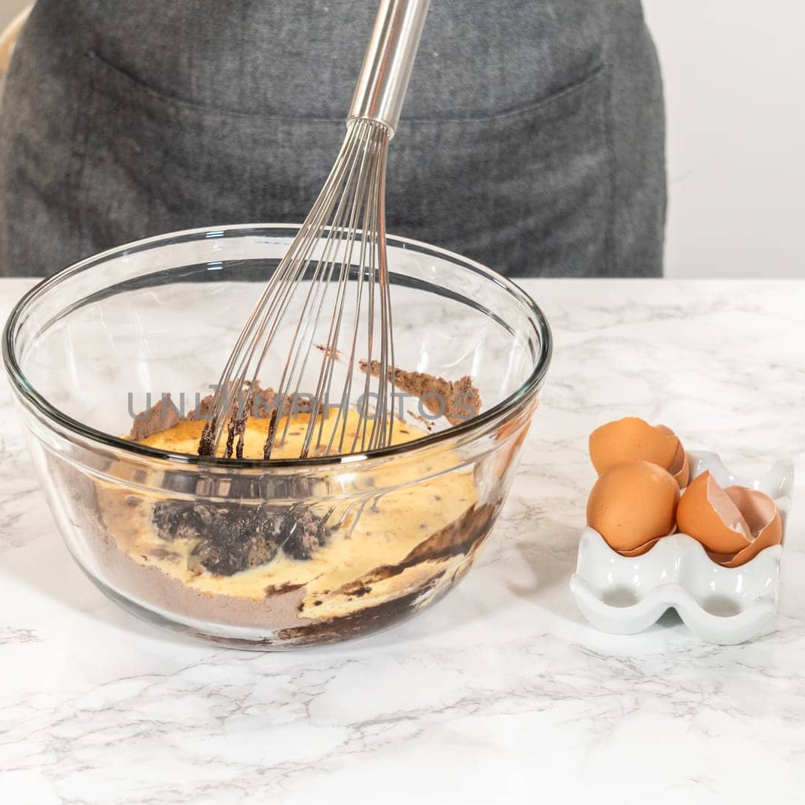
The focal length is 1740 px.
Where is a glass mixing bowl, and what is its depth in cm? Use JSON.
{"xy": [244, 505], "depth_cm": 77.4}
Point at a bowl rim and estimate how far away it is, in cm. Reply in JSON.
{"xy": [335, 460], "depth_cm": 75.6}
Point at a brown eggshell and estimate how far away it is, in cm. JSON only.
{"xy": [634, 505], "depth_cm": 85.2}
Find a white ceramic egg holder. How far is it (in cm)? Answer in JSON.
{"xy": [686, 573], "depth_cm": 84.6}
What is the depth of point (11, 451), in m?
1.01
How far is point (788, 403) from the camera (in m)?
1.06
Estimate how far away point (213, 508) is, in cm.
78.2
